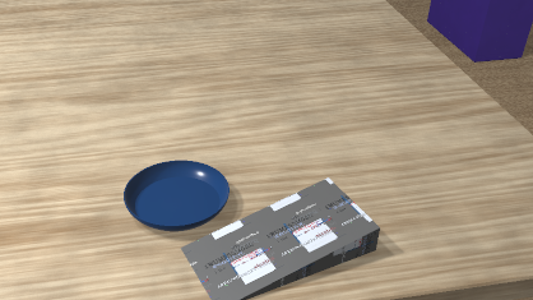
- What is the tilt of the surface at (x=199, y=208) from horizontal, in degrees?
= 0
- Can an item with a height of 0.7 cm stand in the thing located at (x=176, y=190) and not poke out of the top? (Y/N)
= Y.
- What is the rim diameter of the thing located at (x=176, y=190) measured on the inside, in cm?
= 10.9
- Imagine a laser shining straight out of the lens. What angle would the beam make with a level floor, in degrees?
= 34
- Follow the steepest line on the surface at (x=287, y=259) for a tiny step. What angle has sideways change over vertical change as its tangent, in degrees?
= 80
